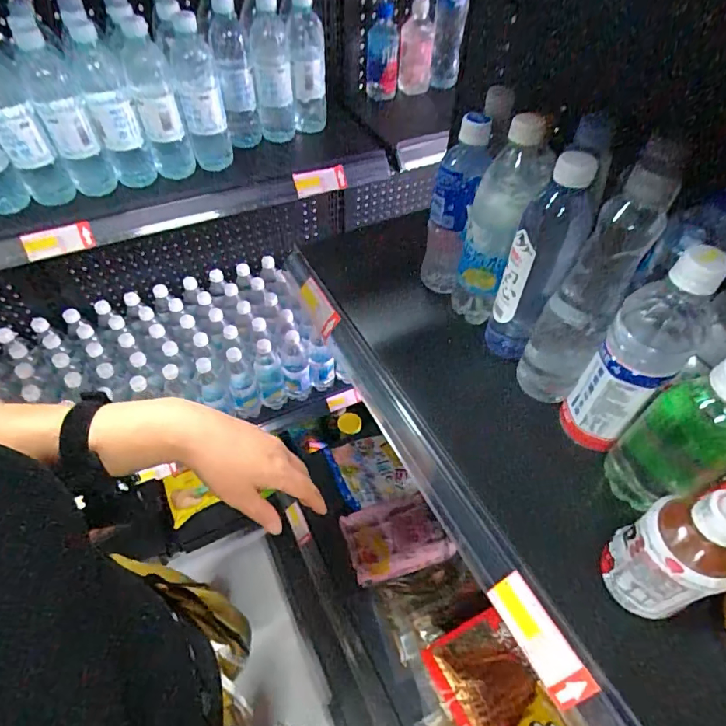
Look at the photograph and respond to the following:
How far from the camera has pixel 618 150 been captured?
1.183ft

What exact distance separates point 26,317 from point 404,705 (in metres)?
1.137

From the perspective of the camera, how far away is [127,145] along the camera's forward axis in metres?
0.759

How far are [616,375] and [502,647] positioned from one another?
65.9cm

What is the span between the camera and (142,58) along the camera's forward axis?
697mm

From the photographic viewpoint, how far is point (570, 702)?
0.346 m

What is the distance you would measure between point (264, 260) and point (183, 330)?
287 mm

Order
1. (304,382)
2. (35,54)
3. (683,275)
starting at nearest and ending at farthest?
(683,275) → (35,54) → (304,382)

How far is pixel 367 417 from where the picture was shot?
1.450m

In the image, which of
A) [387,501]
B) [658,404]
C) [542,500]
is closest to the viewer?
[658,404]

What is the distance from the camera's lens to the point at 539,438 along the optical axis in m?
0.564

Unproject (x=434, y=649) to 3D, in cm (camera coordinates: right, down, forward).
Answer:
(12.6, 50.6, 81.6)

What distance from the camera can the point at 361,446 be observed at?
1096mm

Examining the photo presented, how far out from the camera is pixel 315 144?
969 mm

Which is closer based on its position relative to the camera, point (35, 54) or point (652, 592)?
point (652, 592)

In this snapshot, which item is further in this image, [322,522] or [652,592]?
[322,522]

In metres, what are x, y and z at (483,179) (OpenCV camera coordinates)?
(0.121, -0.184, 0.464)

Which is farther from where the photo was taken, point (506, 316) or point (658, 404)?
point (506, 316)

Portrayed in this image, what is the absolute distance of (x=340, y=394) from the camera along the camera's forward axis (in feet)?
4.080

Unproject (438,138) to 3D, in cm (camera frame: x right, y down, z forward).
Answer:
(14.6, -43.2, 89.0)

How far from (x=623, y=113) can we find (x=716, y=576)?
342 mm

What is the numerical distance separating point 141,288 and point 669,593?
1213 millimetres

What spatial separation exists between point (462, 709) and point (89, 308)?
1.154 m
